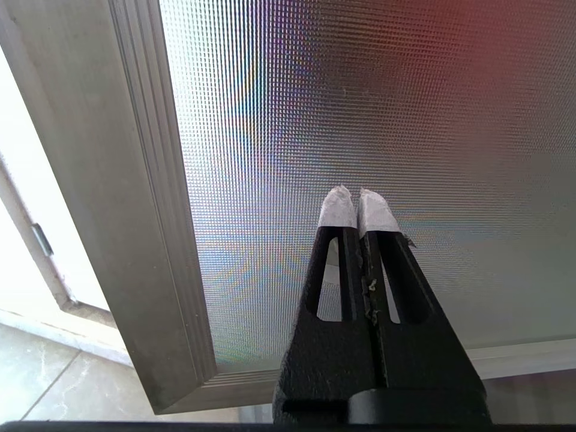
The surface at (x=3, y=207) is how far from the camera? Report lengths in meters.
0.936
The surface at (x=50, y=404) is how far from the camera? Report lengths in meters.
1.133
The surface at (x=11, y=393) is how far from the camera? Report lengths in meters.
1.159
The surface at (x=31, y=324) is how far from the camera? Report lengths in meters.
1.266
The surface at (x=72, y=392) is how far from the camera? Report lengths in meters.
1.160
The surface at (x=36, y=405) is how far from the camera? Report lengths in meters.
1.133
